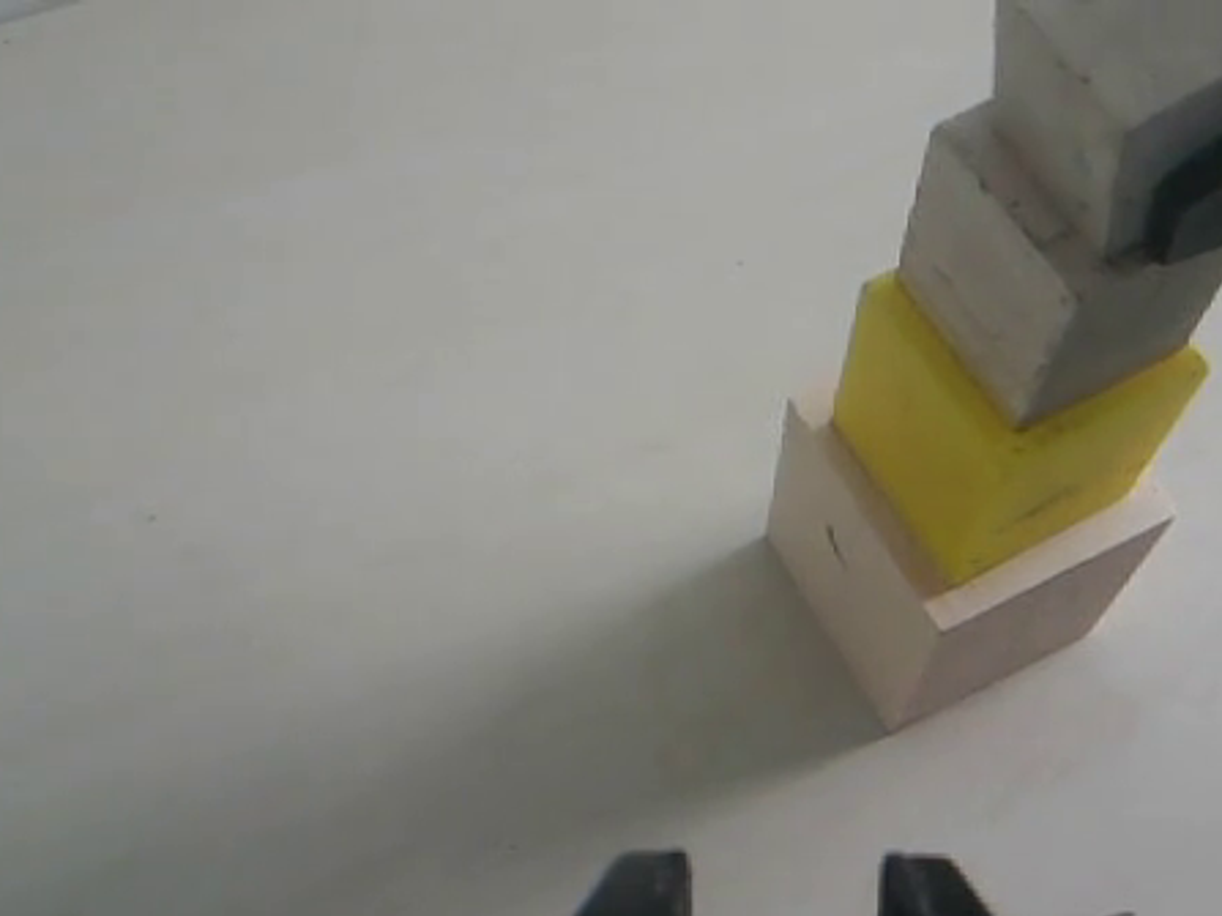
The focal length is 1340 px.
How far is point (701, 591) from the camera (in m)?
0.43
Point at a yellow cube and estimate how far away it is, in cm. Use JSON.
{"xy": [982, 490], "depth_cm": 31.2}
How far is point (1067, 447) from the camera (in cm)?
30.7
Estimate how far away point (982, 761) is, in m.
0.41
